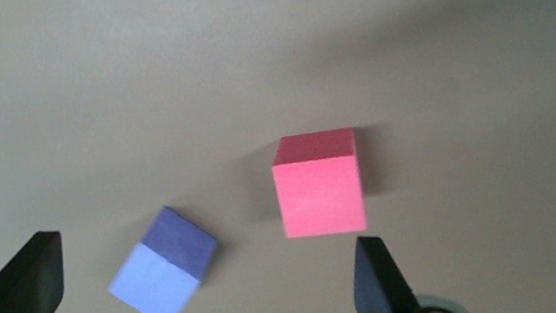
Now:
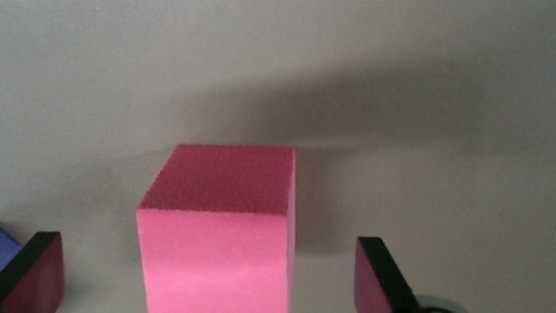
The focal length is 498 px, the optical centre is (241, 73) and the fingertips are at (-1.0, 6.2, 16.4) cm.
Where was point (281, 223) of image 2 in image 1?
[351, 160]
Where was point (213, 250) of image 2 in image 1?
[317, 182]
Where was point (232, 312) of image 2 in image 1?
[333, 219]
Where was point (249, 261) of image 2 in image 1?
[337, 185]
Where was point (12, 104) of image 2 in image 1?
[177, 129]
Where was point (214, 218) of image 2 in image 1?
[315, 164]
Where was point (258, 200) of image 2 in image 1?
[337, 151]
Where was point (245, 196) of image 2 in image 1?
[329, 151]
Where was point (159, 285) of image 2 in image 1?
[289, 209]
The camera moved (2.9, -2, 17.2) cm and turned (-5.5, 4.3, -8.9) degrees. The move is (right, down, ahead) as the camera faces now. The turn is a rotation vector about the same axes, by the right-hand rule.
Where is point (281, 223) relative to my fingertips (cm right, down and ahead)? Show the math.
In image 1: (351, 160)
Lens distortion: small
With the camera's turn undone = (351, 160) rotated by (5.5, -4.3, 8.9) degrees = (301, 123)
Parallax in y = 123 - 223 = -100 px
Pixels from centre = 123 - 73 = 50 px
Depth = (focal length × move down - pixels from centre × move ahead) / parallax = (498 × (-2) - 50 × 17.2) / (-100) = (-996 - 860) / (-100) = -1856 / (-100) = 18.6 cm
Right of the camera = (x - centre x) × depth / focal length = (281 - 241) × 18.6 / 498 = 1.5 cm
Down from the camera = (y - centre y) × depth / focal length = (223 - 73) × 18.6 / 498 = 5.6 cm
Offset = (right, down, depth) - fingertips = (1.5, 5.6, 18.6) - (-1.0, 6.2, 16.4) = (2.5, -0.6, 2.2) cm
If I closed now, would that point be between the fingertips? no
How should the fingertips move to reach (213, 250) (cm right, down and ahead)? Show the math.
In image 1: (317, 182)
Lens distortion: small
With the camera's turn undone = (317, 182) rotated by (5.5, -4.3, 8.9) degrees = (265, 140)
Parallax in y = 140 - 250 = -110 px
Pixels from centre = 140 - 73 = 67 px
Depth = (focal length × move down - pixels from centre × move ahead) / parallax = (498 × (-2) - 67 × 17.2) / (-110) = (-996 - 1152.4) / (-110) = -2148.4 / (-110) = 19.5 cm
Right of the camera = (x - centre x) × depth / focal length = (213 - 241) × 19.5 / 498 = -1.1 cm
Down from the camera = (y - centre y) × depth / focal length = (250 - 73) × 19.5 / 498 = 6.9 cm
Offset = (right, down, depth) - fingertips = (-1.1, 6.9, 19.5) - (-1.0, 6.2, 16.4) = (-0.1, 0.7, 3.1) cm
If I closed now, would that point be between the fingertips? no
